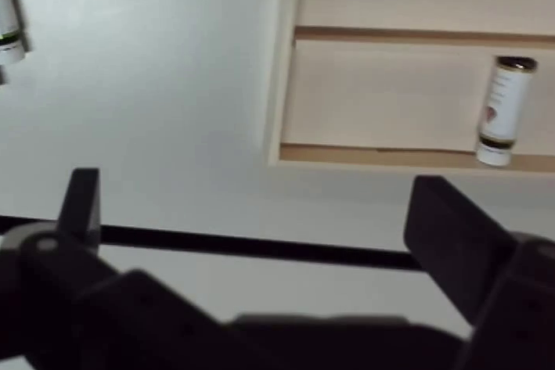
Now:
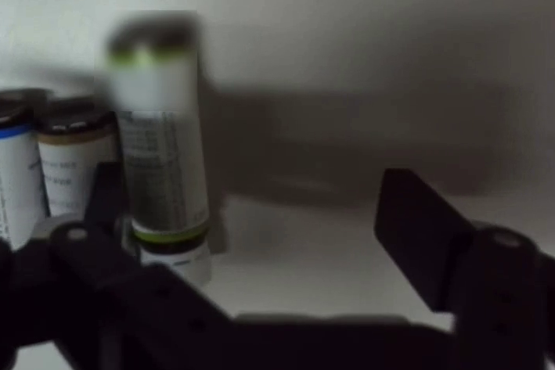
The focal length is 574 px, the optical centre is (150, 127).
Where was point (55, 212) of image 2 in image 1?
out of view
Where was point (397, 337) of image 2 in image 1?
on the gripper
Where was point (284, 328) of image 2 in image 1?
on the gripper
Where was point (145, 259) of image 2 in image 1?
out of view
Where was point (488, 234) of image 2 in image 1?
on the gripper
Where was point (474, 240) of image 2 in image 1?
on the gripper
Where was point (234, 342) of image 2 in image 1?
on the gripper
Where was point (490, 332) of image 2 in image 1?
on the gripper
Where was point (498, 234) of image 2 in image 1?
on the gripper
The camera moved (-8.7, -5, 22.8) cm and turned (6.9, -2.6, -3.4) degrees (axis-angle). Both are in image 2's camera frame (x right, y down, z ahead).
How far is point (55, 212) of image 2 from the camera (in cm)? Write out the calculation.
In image 1: out of view, so can't triangulate
Depth by eye ≈ 16.9 cm
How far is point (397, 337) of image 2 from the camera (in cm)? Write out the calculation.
In image 1: it moves with the camera, so can't triangulate
Depth by eye ≈ 9.3 cm
